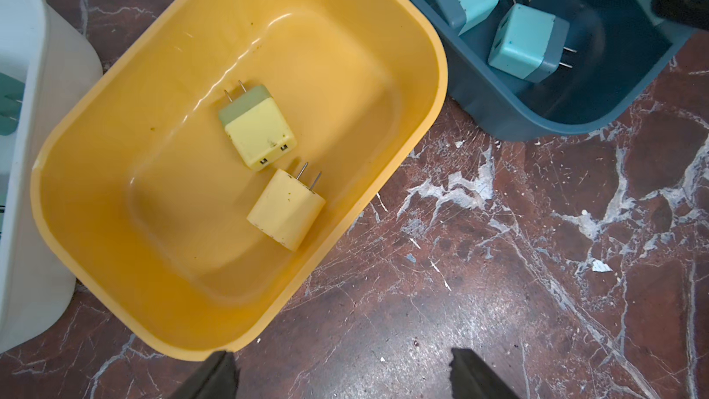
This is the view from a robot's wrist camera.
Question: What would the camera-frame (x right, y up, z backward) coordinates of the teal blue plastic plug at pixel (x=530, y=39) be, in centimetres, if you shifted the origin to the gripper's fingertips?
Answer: [14.4, 16.5, -12.8]

